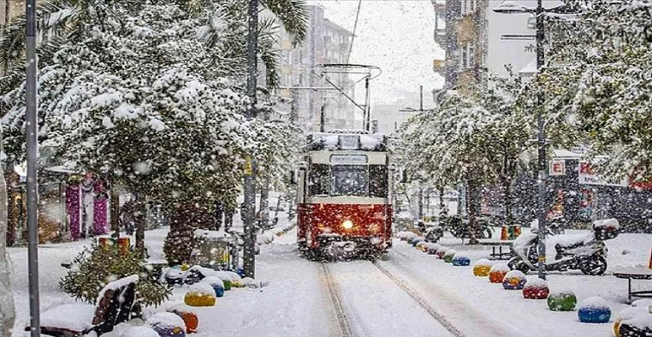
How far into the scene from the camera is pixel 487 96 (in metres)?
33.5

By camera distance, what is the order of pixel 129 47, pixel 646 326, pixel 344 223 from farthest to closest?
1. pixel 344 223
2. pixel 129 47
3. pixel 646 326

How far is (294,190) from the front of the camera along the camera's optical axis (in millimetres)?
64062

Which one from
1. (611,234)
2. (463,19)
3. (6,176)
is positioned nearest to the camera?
(611,234)

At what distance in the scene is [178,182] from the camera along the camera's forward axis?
18.8 m

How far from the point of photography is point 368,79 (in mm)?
39125

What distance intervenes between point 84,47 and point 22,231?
18.0 metres

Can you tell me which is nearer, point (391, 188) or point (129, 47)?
point (129, 47)

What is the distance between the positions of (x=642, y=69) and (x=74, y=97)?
32.3 feet

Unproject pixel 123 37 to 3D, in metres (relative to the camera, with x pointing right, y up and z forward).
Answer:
(-4.06, 2.63, 19.69)

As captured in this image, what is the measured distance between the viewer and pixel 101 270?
48.0 feet

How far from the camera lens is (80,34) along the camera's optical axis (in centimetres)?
2175

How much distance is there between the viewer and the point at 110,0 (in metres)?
21.1

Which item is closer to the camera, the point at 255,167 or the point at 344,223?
the point at 255,167

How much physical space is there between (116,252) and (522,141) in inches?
795

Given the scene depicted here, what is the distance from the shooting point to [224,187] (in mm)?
21016

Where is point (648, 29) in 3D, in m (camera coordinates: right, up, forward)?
(3.54, 1.52, 10.77)

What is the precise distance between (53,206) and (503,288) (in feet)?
77.7

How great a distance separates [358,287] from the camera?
21.0m

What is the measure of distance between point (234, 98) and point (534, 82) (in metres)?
5.64

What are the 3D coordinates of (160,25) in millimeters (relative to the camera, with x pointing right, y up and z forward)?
(-3416, 2944, 20172)

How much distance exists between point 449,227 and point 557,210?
9939 mm

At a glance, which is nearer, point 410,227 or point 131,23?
point 131,23
